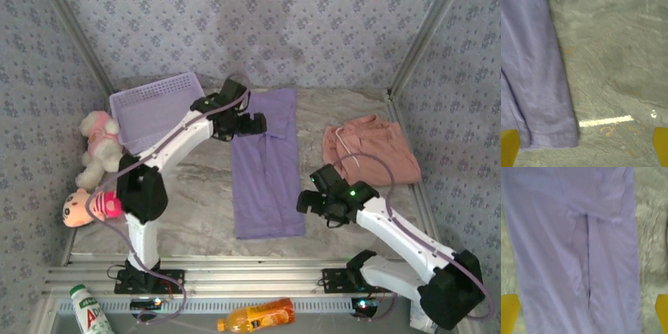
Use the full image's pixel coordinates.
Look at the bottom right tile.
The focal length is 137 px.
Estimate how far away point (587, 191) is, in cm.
26.8
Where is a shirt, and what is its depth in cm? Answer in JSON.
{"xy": [573, 247], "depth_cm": 25.8}
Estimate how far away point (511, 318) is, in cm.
8.6
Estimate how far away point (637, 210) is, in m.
0.309
